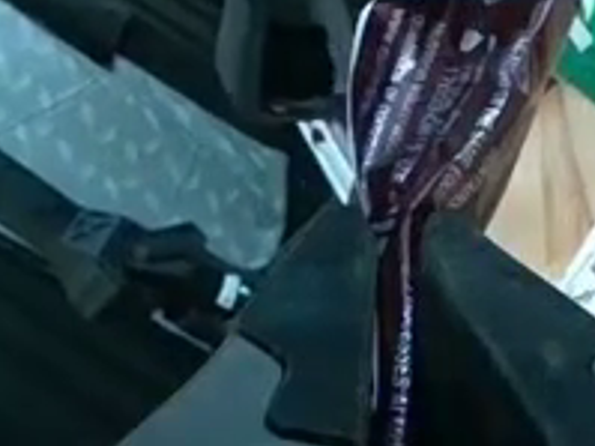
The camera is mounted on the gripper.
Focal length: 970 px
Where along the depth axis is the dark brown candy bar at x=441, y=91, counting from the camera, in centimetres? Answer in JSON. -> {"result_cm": 11.1}
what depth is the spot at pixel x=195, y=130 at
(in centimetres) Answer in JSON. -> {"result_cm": 310.7}
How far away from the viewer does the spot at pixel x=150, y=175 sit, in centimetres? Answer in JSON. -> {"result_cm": 296.4}
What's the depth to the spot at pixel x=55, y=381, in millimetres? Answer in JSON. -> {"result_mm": 2468}
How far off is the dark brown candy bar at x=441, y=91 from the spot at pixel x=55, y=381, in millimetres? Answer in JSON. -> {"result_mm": 2466}
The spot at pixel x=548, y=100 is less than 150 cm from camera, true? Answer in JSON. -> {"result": true}
